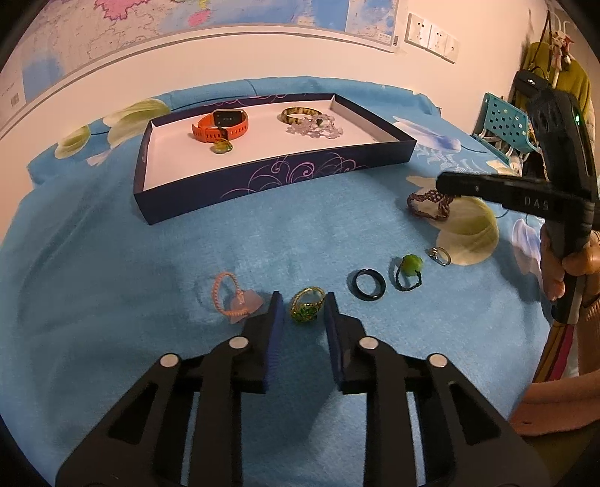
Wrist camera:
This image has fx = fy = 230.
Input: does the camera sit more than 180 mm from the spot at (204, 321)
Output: no
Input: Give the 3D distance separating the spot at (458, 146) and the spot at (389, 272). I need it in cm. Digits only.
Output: 36.4
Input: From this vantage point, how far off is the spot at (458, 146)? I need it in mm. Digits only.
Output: 338
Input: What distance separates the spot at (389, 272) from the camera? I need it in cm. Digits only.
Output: 15.1
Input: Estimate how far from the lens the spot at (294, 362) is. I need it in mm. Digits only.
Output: 108
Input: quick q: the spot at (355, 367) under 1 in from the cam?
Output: no
